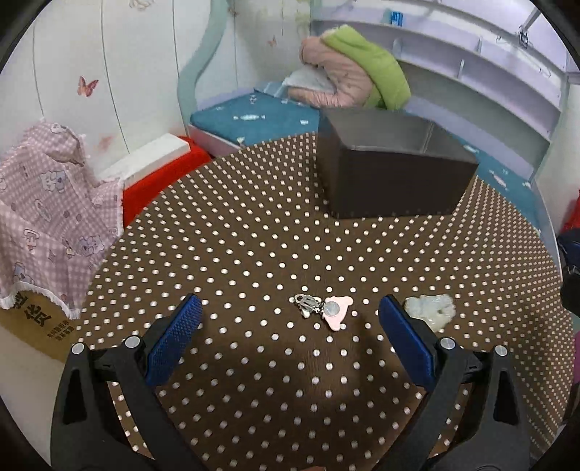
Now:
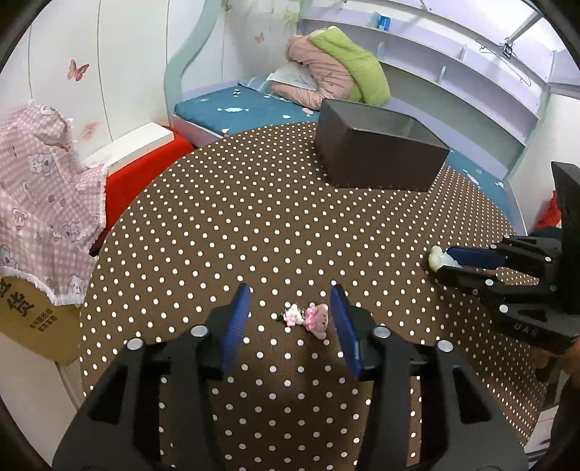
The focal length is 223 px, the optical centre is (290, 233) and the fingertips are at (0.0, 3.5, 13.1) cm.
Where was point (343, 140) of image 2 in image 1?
[341, 163]
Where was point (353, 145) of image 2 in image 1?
[354, 169]
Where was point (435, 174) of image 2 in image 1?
[462, 190]
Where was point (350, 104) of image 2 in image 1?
[355, 114]
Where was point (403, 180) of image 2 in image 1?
[423, 204]
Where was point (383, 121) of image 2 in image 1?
[395, 133]
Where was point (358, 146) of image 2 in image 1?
[362, 169]
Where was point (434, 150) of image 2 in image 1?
[459, 165]
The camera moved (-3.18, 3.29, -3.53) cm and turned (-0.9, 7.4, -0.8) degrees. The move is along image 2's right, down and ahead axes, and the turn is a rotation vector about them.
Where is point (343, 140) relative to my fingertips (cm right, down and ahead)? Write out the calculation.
Same point in image 1: (341, 163)
Lens distortion: too large to triangulate
Depth by eye ≈ 18.8 cm
Right of the camera ≈ 4.9 cm
Down from the camera ≈ -8.6 cm
Offset = (right, down, depth) − fingertips = (4.9, -8.6, 18.8) − (0.0, 3.5, 13.1) = (4.9, -12.1, 5.7) cm
Would the fingertips close on that exact spot? no
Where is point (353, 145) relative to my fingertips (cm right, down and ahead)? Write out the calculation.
Same point in image 1: (354, 169)
Lens distortion: too large to triangulate
Depth by eye ≈ 18.7 cm
Right of the camera ≈ 5.8 cm
Down from the camera ≈ -8.0 cm
Offset = (right, down, depth) − fingertips = (5.8, -8.0, 18.7) − (0.0, 3.5, 13.1) = (5.8, -11.5, 5.6) cm
Would the fingertips close on that exact spot? no
